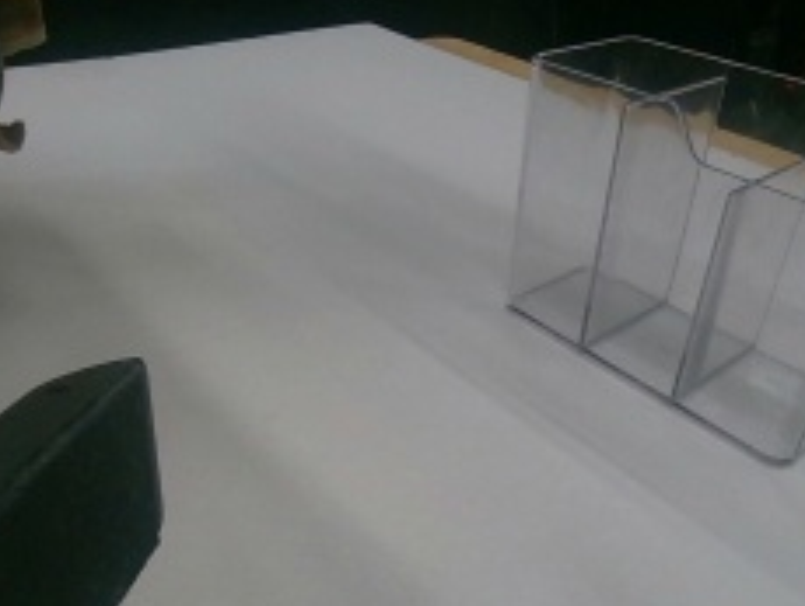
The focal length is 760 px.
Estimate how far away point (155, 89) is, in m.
0.534
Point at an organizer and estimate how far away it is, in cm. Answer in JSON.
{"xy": [736, 190], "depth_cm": 21.0}
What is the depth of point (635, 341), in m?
0.265
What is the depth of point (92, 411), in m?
0.070
